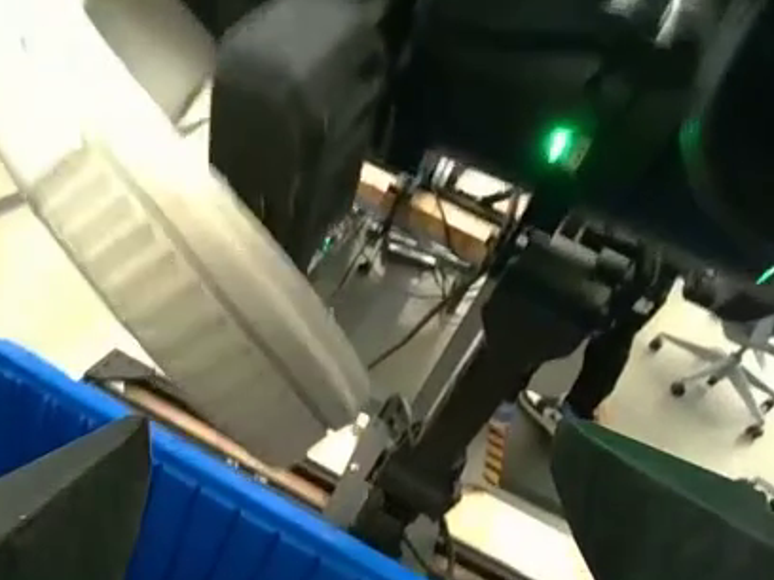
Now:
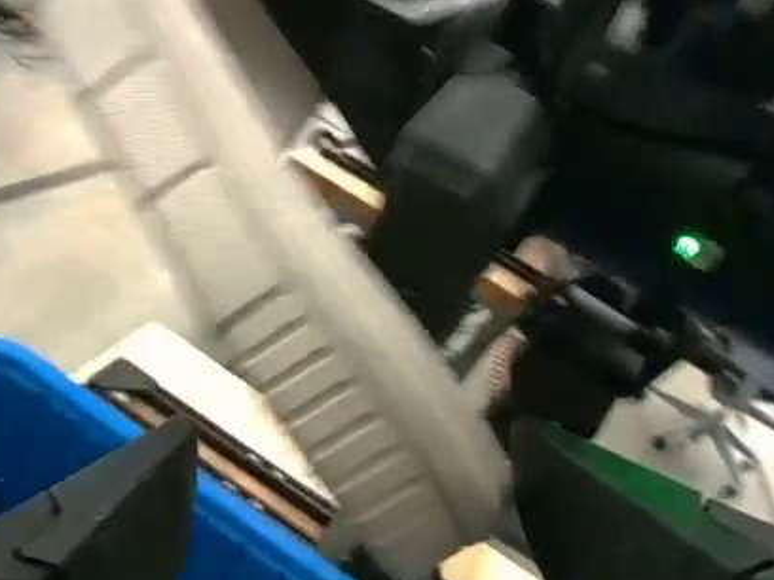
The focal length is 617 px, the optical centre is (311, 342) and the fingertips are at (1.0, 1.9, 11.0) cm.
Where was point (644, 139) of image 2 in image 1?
[503, 44]
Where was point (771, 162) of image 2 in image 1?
[616, 54]
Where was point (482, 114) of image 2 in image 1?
[300, 25]
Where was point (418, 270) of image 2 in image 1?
[255, 176]
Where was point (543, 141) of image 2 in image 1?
[374, 49]
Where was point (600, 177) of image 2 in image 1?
[471, 87]
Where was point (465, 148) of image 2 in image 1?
[280, 56]
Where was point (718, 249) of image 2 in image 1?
[584, 142]
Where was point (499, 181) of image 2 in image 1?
[314, 84]
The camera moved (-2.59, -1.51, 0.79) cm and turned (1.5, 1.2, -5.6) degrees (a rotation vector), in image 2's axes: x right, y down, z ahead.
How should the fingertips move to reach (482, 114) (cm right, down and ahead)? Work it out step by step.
Same point in image 1: (300, 25)
Lens distortion: small
Corrected for the turn = (300, 25) rotated by (-1.5, -1.2, 5.6) degrees = (317, 45)
Parallax in x = 317 - 482 = -165 px
Pixels from centre = 317 - 311 = 6 px
Depth = (focal length · move right - pixels from centre · move ahead) / parallax = (617 · (-2.59) - 6 · 0.79) / (-165) = (-1598.03 - 4.74) / (-165) = -1602.77 / (-165) = 9.7 cm
Right of the camera = (x - centre x) · depth / focal length = (482 - 311) · 9.7 / 617 = 2.7 cm
Down from the camera = (y - centre y) · depth / focal length = (114 - 342) · 9.7 / 617 = -3.6 cm
Offset = (right, down, depth) - fingertips = (2.7, -3.6, 9.7) - (1.0, 1.9, 11.0) = (1.7, -5.5, -1.3) cm
Is that point where the fingertips would close? no
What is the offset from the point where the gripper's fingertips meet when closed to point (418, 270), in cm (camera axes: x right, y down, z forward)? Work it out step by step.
Same point in image 1: (255, 176)
Lens distortion: small
Corrected for the turn = (255, 176) rotated by (-1.5, -1.2, 5.6) degrees = (258, 188)
Parallax in x = 258 - 418 = -160 px
Pixels from centre = 258 - 311 = -53 px
Depth = (focal length · move right - pixels from centre · move ahead) / parallax = (617 · (-2.59) - (-53) · 0.79) / (-160) = (-1598.03 - (-41.87)) / (-160) = -1556.16 / (-160) = 9.7 cm
Right of the camera = (x - centre x) · depth / focal length = (418 - 311) · 9.7 / 617 = 1.7 cm
Down from the camera = (y - centre y) · depth / focal length = (270 - 342) · 9.7 / 617 = -1.1 cm
Offset = (right, down, depth) - fingertips = (1.7, -1.1, 9.7) - (1.0, 1.9, 11.0) = (0.7, -3.0, -1.3) cm
Is that point where the fingertips would close? no
